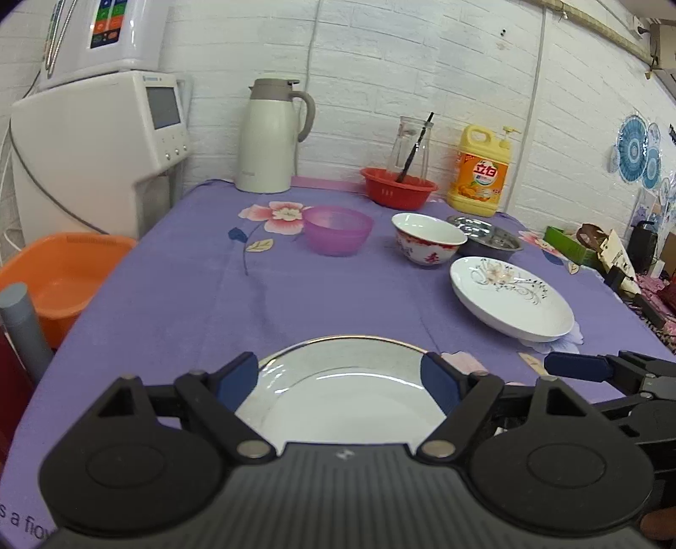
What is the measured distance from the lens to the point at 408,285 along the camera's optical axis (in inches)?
15.16

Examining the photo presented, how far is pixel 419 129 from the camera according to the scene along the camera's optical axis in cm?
59.9

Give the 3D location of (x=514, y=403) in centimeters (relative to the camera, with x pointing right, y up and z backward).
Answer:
(5.3, -4.0, -8.6)

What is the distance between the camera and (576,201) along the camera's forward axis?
92.8 cm

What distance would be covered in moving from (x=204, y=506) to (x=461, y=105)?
3.014 feet

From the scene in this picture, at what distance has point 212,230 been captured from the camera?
43.6 centimetres

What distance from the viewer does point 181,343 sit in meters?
0.23

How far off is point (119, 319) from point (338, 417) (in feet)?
0.73

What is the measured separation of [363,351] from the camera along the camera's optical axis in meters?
0.23

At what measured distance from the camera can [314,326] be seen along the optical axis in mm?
288

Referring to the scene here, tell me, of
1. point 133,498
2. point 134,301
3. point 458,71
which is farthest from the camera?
point 458,71

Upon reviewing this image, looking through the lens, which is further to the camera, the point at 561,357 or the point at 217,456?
the point at 561,357

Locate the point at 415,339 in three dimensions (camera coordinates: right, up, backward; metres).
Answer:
(0.063, -0.057, -0.294)

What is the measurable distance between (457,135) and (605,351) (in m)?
0.68

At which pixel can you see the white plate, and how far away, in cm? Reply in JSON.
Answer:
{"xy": [338, 405], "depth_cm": 20.6}

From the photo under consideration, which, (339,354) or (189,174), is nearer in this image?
(339,354)

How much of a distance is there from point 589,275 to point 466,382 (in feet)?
2.12

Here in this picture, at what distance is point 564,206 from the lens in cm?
93.5
